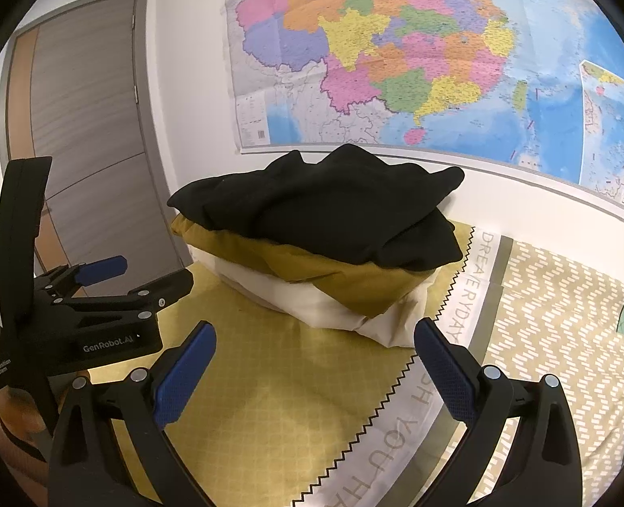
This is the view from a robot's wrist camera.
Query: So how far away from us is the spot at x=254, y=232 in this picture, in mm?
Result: About 253mm.
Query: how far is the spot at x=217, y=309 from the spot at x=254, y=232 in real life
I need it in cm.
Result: roughly 14.0cm
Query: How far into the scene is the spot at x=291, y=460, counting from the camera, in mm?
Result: It's 148mm away.
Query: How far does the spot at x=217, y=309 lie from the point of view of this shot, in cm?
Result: Around 32.1cm.
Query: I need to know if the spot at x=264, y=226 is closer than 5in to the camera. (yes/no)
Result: No
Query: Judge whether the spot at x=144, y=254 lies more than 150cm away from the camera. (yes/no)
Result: No
